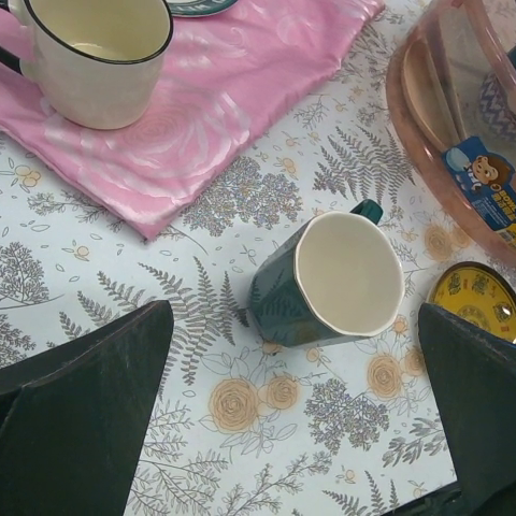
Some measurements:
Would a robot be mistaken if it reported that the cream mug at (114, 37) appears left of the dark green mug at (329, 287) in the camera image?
no

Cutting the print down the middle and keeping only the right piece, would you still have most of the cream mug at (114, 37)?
no

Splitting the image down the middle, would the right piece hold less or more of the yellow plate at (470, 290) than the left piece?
more

